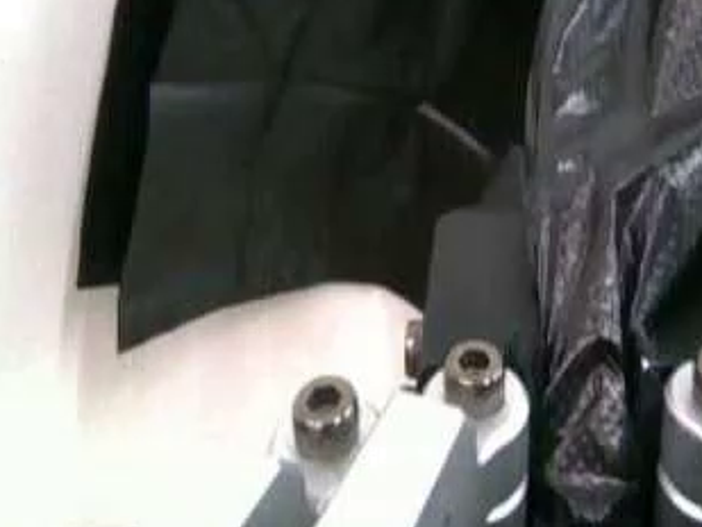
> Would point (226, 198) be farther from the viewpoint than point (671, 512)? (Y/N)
Y
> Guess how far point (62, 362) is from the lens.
Close to 480 millimetres.
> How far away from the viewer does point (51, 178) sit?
Roughly 431 millimetres.
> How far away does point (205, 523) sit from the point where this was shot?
Close to 77 millimetres.
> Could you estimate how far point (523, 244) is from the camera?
About 108 millimetres from the camera.
